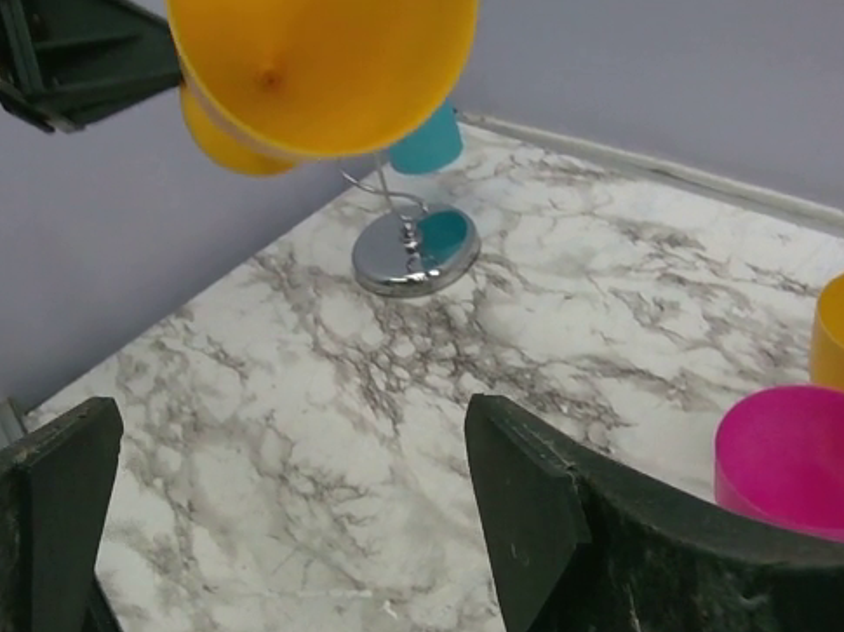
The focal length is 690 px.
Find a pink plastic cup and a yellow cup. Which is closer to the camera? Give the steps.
Pink plastic cup: pixel (794, 446), depth ≈ 36.7 cm
Yellow cup: pixel (322, 16), depth ≈ 23.4 cm
Depths: 23.4 < 36.7
Closer: yellow cup
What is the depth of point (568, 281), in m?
0.690
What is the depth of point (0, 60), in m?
0.306
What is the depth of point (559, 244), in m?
0.733
